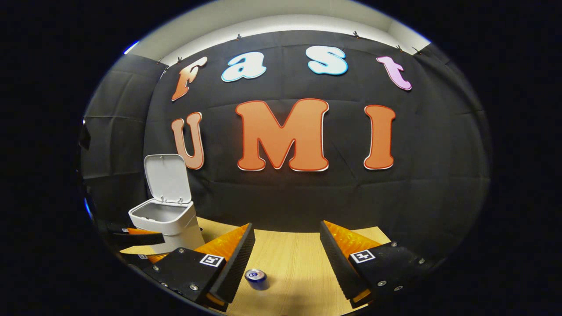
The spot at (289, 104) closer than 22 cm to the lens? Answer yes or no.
No.
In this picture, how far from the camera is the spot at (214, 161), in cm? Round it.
56 cm.
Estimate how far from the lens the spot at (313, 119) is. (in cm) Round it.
45 cm.
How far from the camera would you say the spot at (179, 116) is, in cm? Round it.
57 cm.
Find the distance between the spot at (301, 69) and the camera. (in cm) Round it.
45 cm.
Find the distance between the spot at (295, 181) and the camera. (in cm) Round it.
51 cm.
